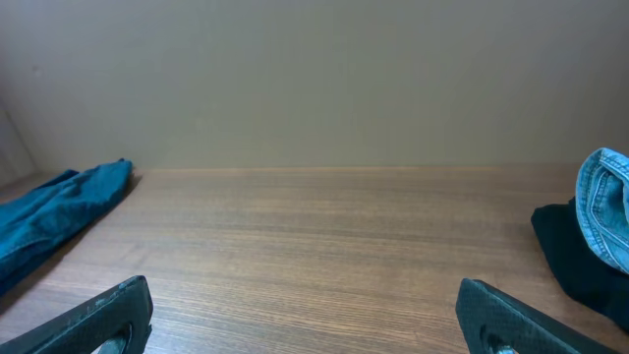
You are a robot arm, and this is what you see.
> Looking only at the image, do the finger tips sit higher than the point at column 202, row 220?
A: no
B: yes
A: no
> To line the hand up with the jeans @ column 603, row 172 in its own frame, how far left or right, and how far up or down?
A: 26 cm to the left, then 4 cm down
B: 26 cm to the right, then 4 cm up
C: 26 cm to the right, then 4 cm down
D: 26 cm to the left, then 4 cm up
C: 26 cm to the right, then 4 cm down
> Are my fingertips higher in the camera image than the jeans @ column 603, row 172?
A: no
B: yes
A: no
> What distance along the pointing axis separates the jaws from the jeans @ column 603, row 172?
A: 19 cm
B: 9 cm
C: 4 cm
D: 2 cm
A: 19 cm
